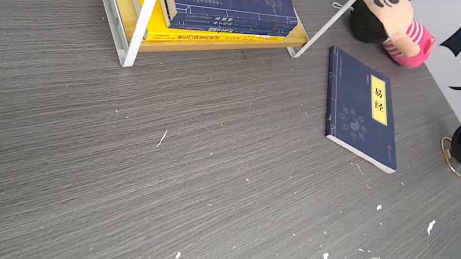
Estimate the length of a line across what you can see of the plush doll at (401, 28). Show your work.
Physical size ≈ 17.3 cm
Edge pixels: (356, 1), (432, 47)
Size in pixels = √((432 − 356)² + (47 − 1)²) = 89 px
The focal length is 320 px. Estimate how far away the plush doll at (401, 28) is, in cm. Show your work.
Depth = focal length × physical size / size in pixels = 320 × 17.3 / 89 = 62.2 cm
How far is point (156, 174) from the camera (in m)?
0.34
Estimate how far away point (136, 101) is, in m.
0.37
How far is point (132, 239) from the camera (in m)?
0.31
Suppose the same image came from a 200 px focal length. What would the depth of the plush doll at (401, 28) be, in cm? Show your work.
Depth = focal length × physical size / size in pixels = 200 × 17.3 / 89 = 38.9 cm
